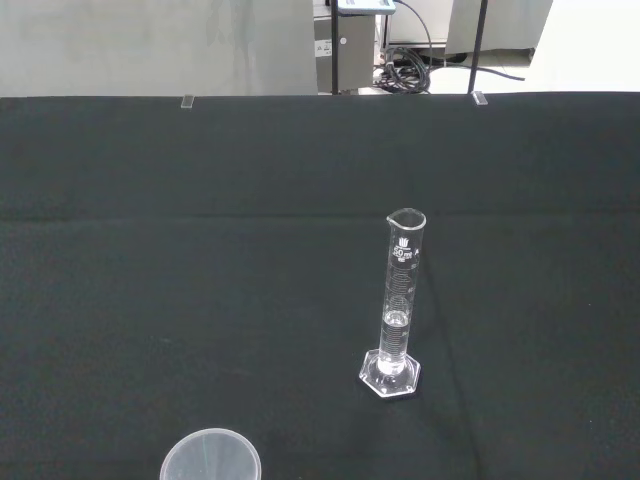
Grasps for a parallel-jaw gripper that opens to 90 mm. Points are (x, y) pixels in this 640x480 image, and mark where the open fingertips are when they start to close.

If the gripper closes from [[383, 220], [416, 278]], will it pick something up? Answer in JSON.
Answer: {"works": true}

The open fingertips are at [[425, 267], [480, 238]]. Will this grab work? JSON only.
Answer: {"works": false, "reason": "slips"}

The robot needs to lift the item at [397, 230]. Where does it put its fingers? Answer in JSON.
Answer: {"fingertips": [[373, 242], [434, 250]]}

